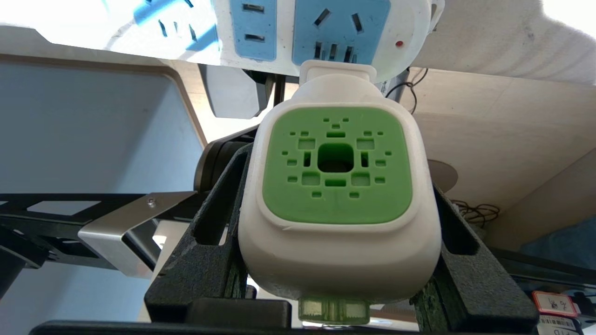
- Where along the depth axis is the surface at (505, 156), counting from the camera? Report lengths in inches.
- 56.9 in.
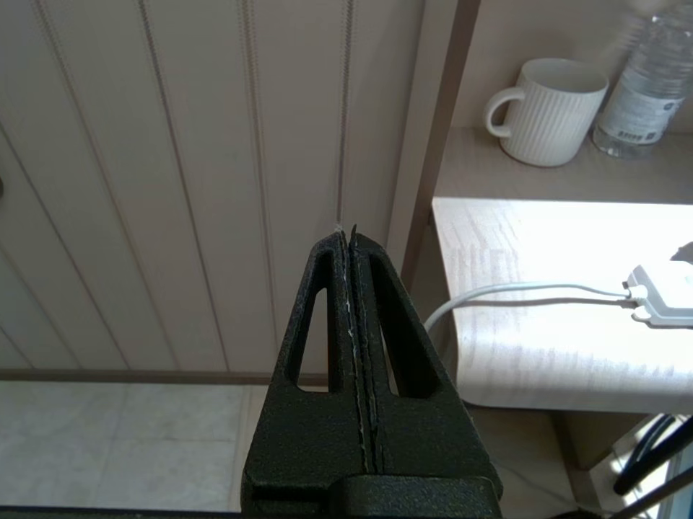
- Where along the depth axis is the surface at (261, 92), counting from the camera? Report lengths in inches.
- 22.9 in.
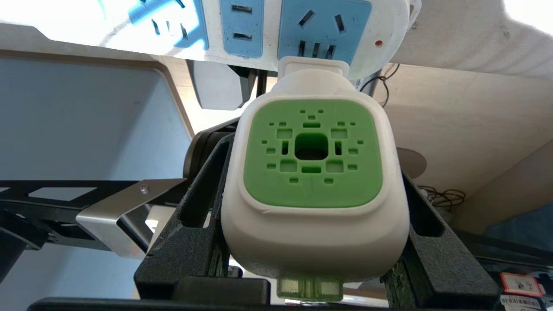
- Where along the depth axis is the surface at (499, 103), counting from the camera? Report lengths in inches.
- 46.5 in.
